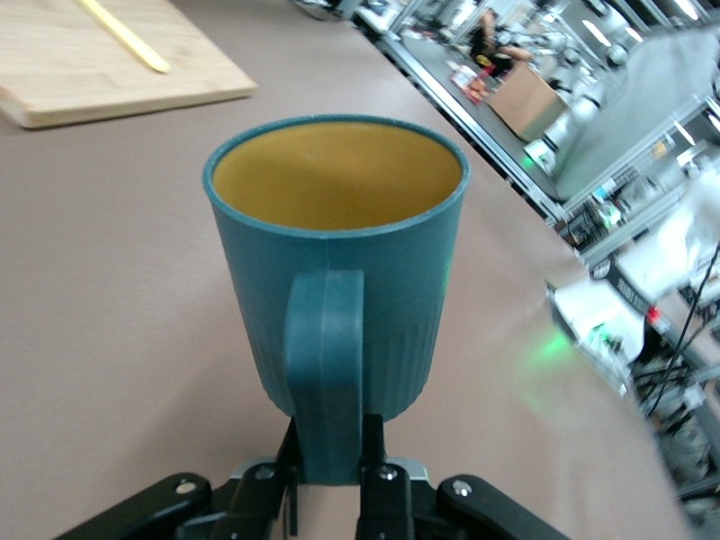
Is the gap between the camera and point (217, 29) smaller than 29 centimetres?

nope

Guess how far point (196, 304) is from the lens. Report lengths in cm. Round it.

31

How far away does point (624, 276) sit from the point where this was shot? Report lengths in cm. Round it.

90

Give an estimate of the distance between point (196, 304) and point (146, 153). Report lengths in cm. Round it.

16

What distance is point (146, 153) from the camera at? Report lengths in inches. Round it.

15

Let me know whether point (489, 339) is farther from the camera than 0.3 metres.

yep

